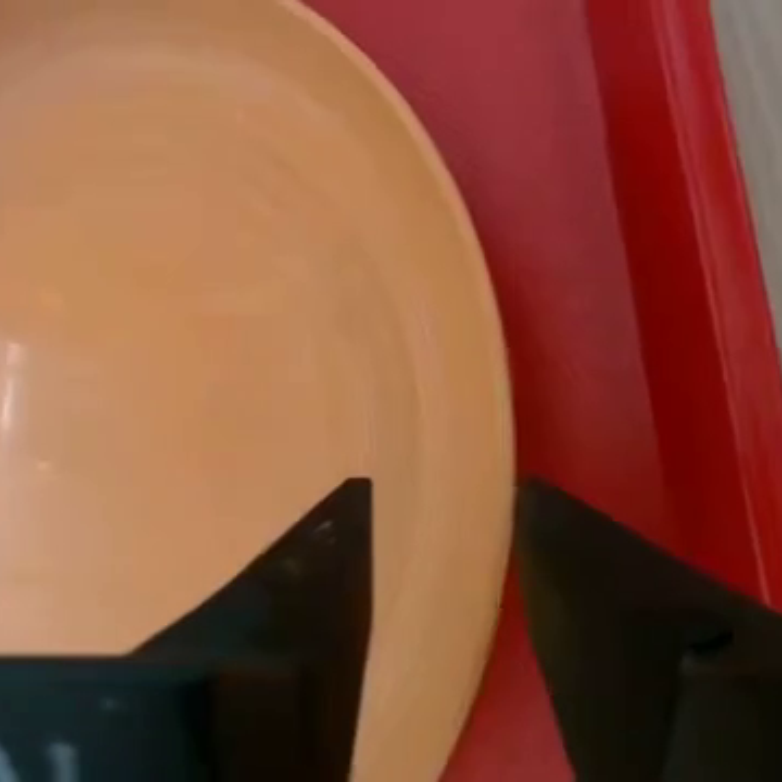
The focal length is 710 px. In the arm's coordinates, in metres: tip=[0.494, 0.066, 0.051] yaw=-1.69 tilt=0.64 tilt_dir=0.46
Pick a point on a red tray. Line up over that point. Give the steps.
Red tray: pixel (565, 98)
Spot straight below the gripper: (491, 520)
Offset right in the picture ≈ 0.017 m
Offset up in the picture ≈ 0.094 m
Picture right, in the arm's axes = (cos(yaw), sin(yaw)) = (cos(-1.69), sin(-1.69)) = (-0.119, -0.993)
Picture up, in the arm's axes = (-sin(yaw), cos(yaw)) = (0.993, -0.119)
Move = offset right · picture right + offset up · picture up = 0.017 · (-0.119, -0.993) + 0.094 · (0.993, -0.119) = (0.091, -0.028) m
Target = tip + move = (0.494, 0.066) + (0.091, -0.028) = (0.585, 0.038) m
Distance to move = √(0.091² + (-0.028)²) = 0.095 m
Lined up before moving (within 0.02 m)? 0.095 ≥ 0.02, so no
